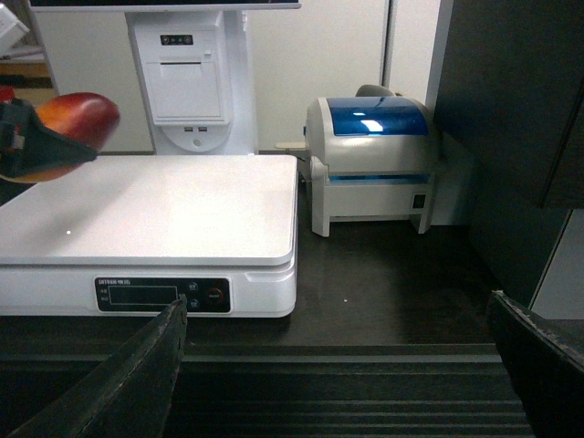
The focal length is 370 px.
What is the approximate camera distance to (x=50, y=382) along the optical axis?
1.246 feet

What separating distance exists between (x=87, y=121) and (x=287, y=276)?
0.238 metres

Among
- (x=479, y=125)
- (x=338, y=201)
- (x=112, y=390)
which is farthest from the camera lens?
(x=338, y=201)

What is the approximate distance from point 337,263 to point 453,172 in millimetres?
203

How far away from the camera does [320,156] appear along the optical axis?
486 mm

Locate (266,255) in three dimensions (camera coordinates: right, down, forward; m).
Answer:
(-0.029, 0.027, 0.350)

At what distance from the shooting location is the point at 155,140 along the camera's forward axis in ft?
2.161

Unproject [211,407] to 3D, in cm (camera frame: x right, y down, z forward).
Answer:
(-9.5, 19.8, 40.0)

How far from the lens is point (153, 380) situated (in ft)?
0.269

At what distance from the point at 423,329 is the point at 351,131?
0.260 m

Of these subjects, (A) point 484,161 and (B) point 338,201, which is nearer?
(A) point 484,161

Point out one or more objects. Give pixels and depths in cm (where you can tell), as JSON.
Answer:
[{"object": "mango", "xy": [81, 119], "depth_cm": 33.6}, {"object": "scale", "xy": [155, 210]}, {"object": "white receipt printer stand", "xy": [188, 78], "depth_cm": 56.5}]

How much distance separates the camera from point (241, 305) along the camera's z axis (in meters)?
0.362

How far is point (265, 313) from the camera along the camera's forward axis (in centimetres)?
36.9

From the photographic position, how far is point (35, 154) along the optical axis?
0.289 metres

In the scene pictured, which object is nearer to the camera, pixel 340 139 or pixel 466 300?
pixel 466 300

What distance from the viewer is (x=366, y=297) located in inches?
16.84

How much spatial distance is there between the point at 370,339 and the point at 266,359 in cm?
10.8
